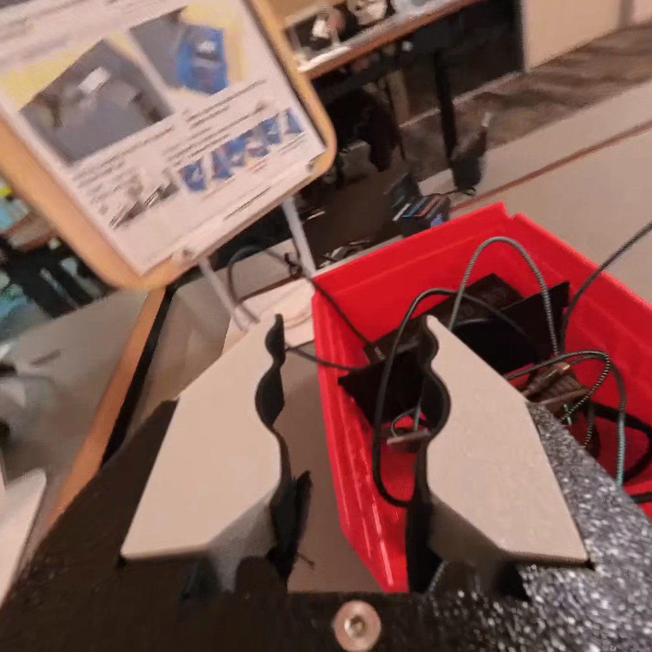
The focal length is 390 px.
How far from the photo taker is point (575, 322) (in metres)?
0.301

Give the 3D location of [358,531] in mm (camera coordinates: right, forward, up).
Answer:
(19, 206, -115)

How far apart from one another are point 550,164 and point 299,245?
43.1 cm

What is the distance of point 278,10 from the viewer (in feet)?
4.986

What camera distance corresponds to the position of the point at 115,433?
1.759 feet

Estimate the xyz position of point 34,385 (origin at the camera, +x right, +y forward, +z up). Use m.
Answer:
(-0.445, 0.628, -0.097)

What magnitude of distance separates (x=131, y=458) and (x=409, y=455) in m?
0.280

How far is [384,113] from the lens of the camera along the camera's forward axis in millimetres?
2162

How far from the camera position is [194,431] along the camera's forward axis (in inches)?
3.31

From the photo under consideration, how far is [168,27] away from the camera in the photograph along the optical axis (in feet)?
1.450

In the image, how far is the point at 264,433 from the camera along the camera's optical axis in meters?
0.083

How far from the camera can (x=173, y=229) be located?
442 mm

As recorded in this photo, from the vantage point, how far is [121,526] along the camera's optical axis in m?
0.065

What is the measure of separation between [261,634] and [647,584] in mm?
56

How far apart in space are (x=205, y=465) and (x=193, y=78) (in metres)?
0.491

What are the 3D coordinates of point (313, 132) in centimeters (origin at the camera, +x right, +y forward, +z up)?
(-1.2, 52.7, 24.5)
